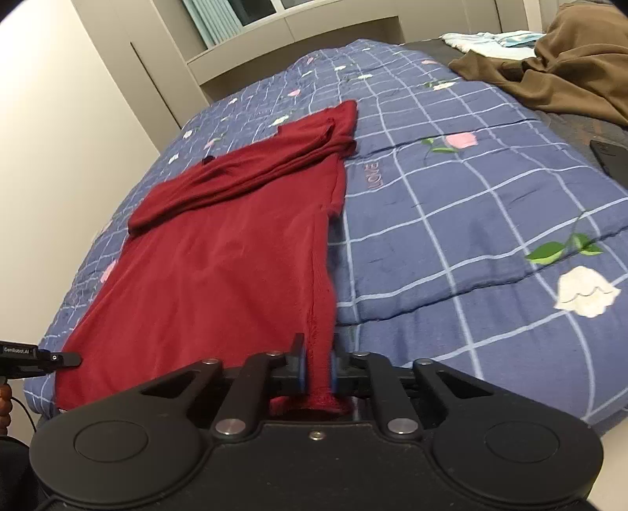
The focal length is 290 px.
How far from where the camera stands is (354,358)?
0.10 m

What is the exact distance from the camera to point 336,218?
0.27 m

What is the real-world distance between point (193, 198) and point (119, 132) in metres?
1.73

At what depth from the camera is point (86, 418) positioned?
46mm

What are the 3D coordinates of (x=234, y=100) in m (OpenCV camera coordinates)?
(-0.360, -0.725, 1.067)

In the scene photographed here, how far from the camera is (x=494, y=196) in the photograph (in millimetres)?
213

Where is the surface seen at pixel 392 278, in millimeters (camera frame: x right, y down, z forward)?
(52, 5, 200)

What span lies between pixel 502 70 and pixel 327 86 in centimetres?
43.6

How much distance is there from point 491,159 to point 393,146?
12.9cm

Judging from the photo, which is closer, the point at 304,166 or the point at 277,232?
the point at 277,232

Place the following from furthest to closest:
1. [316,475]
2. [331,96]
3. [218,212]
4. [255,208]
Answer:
[331,96] > [218,212] > [255,208] > [316,475]

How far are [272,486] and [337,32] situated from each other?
206.3 centimetres

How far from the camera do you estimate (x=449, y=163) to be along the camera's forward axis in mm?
269

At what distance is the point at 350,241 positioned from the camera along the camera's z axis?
0.25 metres

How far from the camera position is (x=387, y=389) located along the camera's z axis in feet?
0.24

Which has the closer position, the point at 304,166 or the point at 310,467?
the point at 310,467

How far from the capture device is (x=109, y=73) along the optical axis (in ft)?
4.29

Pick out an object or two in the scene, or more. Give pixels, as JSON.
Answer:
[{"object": "crumpled brown garment", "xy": [569, 67]}, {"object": "black phone", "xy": [612, 155]}]
